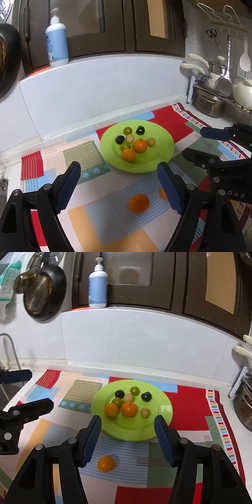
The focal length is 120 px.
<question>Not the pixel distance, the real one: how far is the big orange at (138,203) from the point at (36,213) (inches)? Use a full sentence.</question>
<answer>distance from the big orange at (138,203) to the point at (36,213) is roughly 9.4 inches</answer>
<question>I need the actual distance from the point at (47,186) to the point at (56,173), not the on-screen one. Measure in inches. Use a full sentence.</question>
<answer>As the crow flies, the point at (47,186) to the point at (56,173) is 10.0 inches.</answer>
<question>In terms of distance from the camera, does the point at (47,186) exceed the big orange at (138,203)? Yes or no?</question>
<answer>no</answer>
